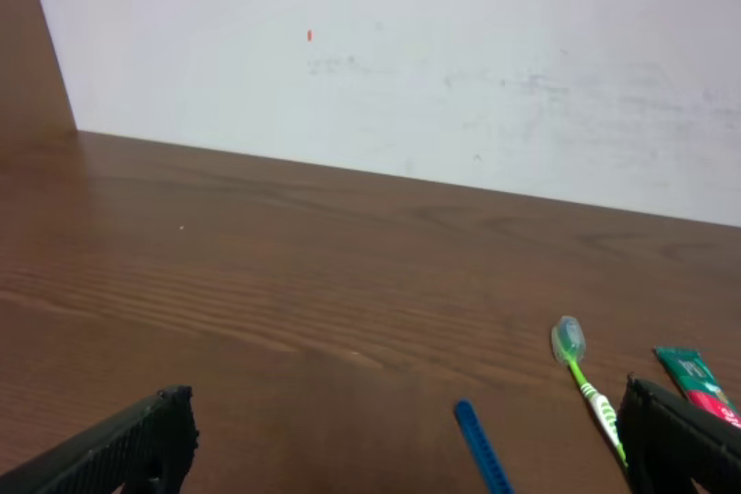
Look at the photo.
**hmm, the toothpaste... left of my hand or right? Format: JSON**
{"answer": "right"}

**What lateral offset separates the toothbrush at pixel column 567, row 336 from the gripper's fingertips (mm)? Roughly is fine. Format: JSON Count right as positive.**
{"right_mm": 130}

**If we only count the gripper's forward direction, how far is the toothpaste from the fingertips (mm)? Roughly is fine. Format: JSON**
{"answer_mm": 187}

